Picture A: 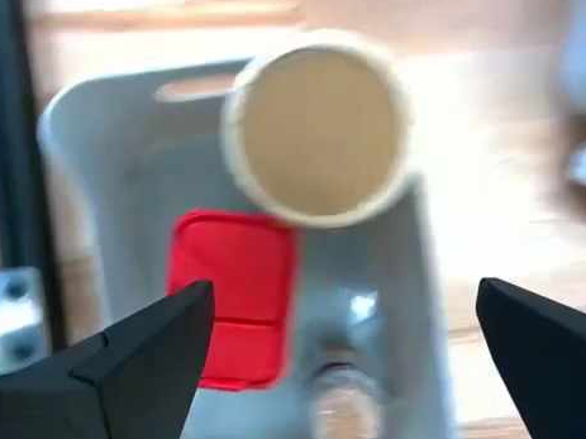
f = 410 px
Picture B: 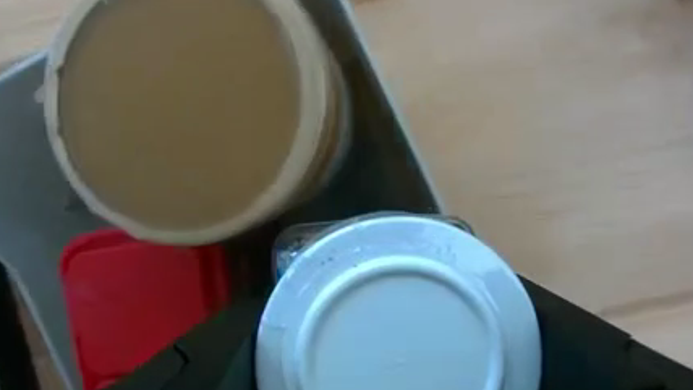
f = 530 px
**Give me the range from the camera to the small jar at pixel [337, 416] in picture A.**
Approximately 17.6 cm.

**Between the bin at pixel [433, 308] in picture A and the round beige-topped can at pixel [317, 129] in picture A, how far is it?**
They're about 9.3 cm apart.

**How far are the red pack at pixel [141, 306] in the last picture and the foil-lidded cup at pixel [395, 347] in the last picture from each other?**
I'd say 8.7 cm.

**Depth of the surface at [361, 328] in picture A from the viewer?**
It's about 23.6 cm away.

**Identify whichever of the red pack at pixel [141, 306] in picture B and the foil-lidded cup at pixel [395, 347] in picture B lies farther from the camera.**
It would be the red pack.

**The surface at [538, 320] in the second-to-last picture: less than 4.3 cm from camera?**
No.

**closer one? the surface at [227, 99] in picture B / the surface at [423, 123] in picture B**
Going with the surface at [227, 99] in picture B.

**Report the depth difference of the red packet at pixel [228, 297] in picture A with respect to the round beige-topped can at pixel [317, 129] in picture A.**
The red packet at pixel [228, 297] in picture A sits 2.9 cm further back.

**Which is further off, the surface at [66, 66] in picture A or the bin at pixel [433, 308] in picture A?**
Looks like the surface at [66, 66] in picture A.

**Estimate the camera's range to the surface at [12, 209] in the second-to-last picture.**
Somewhere near 21.6 cm.

